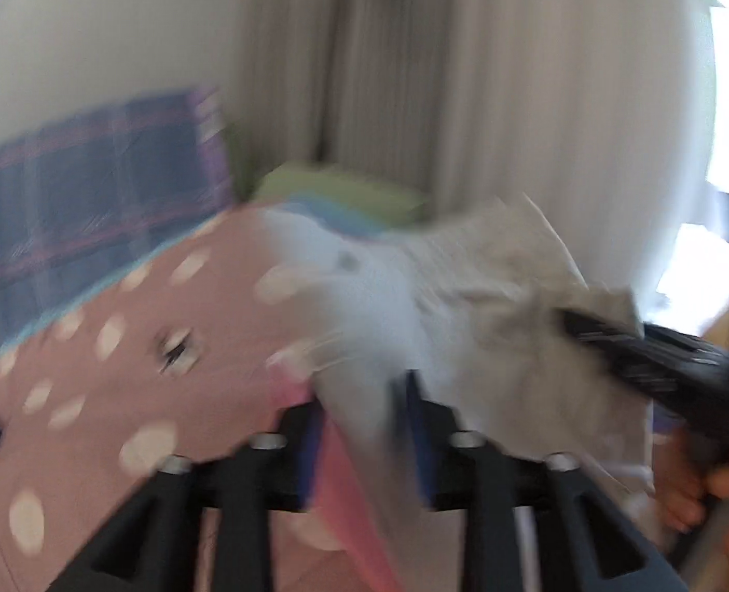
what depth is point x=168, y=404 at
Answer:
29.8cm.
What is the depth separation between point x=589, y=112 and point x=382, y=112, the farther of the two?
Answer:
27.2cm.
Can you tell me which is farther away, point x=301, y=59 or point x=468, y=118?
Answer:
Point x=301, y=59.
